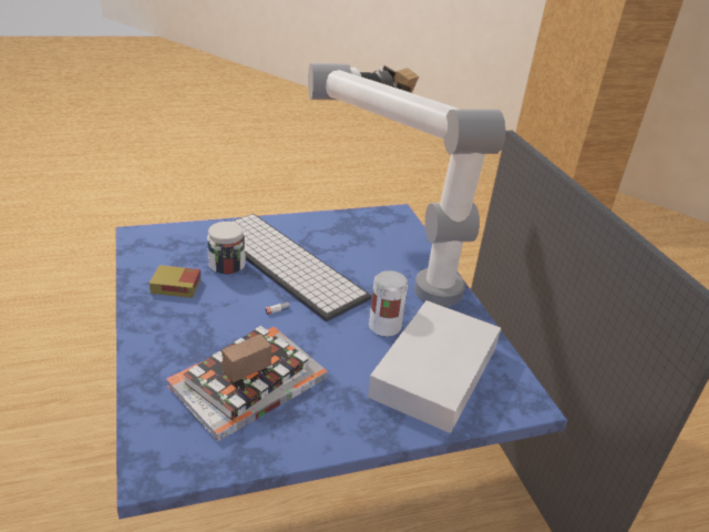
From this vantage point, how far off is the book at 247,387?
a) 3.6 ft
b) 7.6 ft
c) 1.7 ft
a
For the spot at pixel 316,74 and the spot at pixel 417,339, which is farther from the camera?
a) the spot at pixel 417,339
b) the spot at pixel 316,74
b
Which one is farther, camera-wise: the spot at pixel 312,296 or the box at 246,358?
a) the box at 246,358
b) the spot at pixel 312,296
b
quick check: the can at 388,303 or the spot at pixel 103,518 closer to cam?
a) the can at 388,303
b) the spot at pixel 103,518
a
